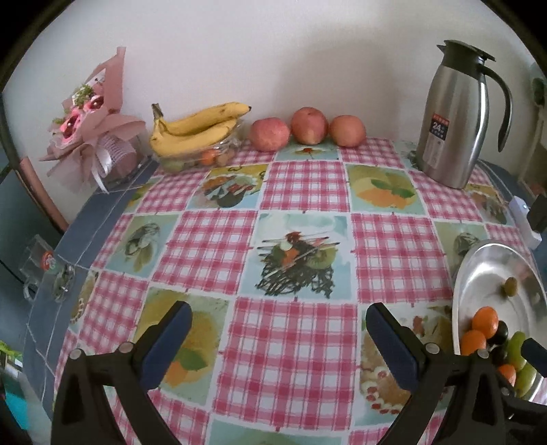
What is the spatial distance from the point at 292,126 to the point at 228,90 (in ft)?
0.537

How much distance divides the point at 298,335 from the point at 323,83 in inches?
17.16

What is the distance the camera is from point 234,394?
0.147 m

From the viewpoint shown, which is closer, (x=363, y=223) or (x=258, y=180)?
(x=363, y=223)

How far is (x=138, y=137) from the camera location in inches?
17.37

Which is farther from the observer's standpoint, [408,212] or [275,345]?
[408,212]

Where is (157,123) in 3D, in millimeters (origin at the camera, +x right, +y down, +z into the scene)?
(-248, -244, 335)

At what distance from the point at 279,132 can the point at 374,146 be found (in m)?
0.197

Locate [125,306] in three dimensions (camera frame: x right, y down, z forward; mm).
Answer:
(-198, 85, 212)

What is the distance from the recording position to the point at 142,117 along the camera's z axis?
1.309 ft

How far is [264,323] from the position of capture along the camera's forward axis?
190 mm

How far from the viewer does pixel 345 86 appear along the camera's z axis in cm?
32.4

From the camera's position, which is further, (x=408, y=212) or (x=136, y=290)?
(x=408, y=212)

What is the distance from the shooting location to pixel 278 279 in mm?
218

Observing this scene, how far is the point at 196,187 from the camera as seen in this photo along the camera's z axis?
13.26 inches

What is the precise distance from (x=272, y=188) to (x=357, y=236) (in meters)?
0.142

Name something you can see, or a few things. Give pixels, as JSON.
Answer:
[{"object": "pink wrapped bouquet", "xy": [91, 130]}, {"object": "steel thermos jug", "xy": [453, 115]}]

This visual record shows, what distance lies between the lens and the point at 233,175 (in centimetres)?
34.1
